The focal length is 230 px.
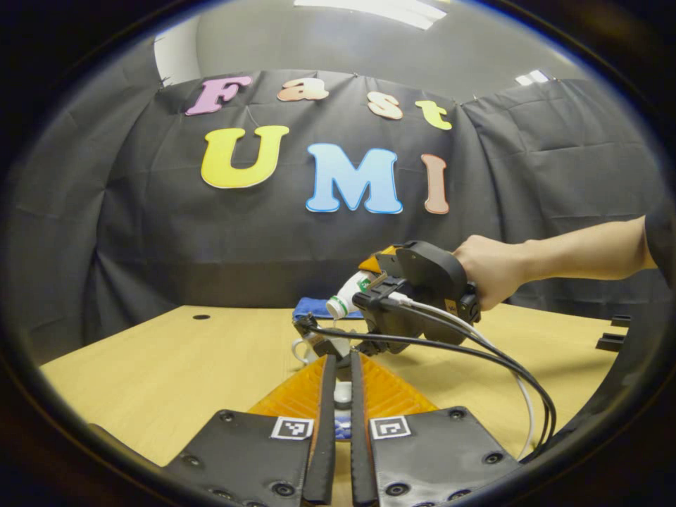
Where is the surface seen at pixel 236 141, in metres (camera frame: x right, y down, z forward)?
(-0.429, -0.544, 0.772)

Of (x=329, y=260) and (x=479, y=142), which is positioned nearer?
(x=329, y=260)

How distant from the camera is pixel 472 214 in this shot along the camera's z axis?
3.055 feet

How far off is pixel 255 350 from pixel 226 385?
0.152m

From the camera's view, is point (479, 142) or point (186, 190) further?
point (479, 142)

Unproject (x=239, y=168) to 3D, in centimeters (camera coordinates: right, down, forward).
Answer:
(-38.9, -38.3, 77.0)

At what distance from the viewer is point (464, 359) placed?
326mm

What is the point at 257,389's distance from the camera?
0.861 feet

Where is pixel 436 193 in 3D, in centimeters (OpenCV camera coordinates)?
(44.5, -31.0, 92.1)

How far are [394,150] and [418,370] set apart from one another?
0.960 metres

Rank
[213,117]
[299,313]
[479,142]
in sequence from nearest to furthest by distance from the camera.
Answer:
[299,313]
[213,117]
[479,142]

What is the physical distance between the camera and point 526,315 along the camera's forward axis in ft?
1.717

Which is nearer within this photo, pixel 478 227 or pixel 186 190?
pixel 186 190

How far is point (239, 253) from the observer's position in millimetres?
755

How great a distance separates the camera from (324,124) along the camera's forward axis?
84.9 cm

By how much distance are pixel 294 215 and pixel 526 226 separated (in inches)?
39.59

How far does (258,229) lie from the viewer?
2.531 ft

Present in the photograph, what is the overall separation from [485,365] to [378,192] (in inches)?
30.02

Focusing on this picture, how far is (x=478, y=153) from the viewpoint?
37.66 inches

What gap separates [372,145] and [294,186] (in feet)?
1.341

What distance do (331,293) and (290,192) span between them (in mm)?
456

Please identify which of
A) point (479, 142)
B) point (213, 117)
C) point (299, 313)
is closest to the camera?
point (299, 313)

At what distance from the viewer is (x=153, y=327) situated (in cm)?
44.8
